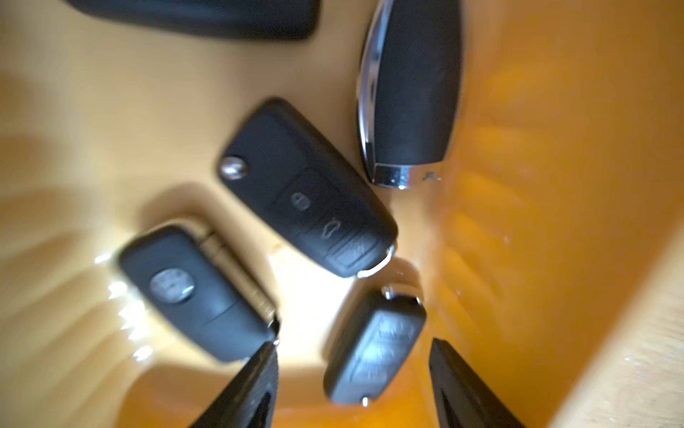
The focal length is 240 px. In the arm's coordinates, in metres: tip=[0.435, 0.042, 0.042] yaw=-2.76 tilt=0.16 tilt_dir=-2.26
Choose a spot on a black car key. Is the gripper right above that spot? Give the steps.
Black car key: at (374, 348)
Spot straight below the gripper: (342, 299)
Gap right in the image ≈ 0.014 m
Gap up in the image ≈ -0.020 m
Image right, in the arm's axes = (cos(yaw), sin(yaw)) = (cos(-2.76), sin(-2.76)) = (-0.928, -0.372)
Image up, in the arm's axes = (-sin(yaw), cos(yaw)) = (0.372, -0.928)
Move = gap right · image right + gap up · image up = 0.014 · (-0.928, -0.372) + (-0.020) · (0.372, -0.928) = (-0.020, 0.013) m
New position = tip + move = (0.435, 0.042) + (-0.020, 0.013) = (0.415, 0.055) m
Length of the move = √((-0.020)² + 0.013²) = 0.024 m
Lined up (within 0.02 m)? 0.024 ≥ 0.02, so no
